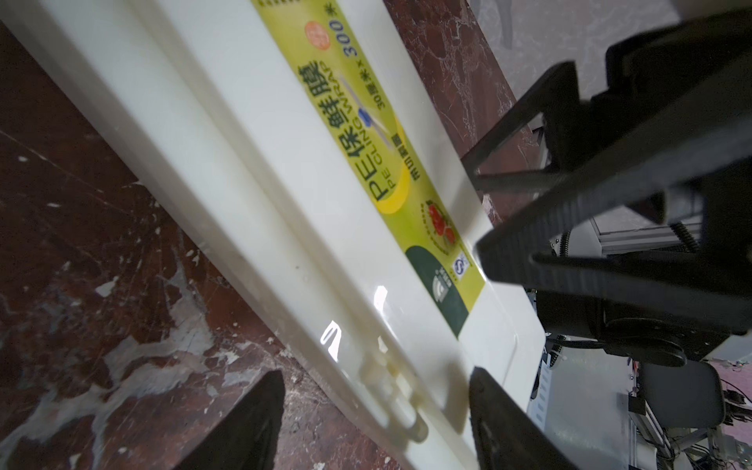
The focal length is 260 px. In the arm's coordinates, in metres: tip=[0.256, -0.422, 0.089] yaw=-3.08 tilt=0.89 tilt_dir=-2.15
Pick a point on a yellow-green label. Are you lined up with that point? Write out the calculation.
Yellow-green label: pixel (309, 28)
Going straight down, the gripper lands at: (296, 347)
Gap right in the picture ≈ -0.039 m (measured in the arm's xy plane; from this camera angle, the point appears right of the landing spot)
Gap up in the picture ≈ 0.101 m
Picture right, in the arm's axes = (cos(yaw), sin(yaw)) = (cos(-3.08), sin(-3.08)) = (-0.998, -0.062)
Picture up, in the arm's axes = (-sin(yaw), cos(yaw)) = (0.062, -0.998)
Move = gap right × picture right + gap up × picture up = -0.039 × (-0.998, -0.062) + 0.101 × (0.062, -0.998) = (0.045, -0.098) m
Goal = tip + move = (0.256, -0.422) + (0.045, -0.098) = (0.301, -0.520) m
Distance to move = √(0.045² + (-0.098)²) = 0.108 m
Lined up (within 0.02 m)? 0.108 ≥ 0.02, so no
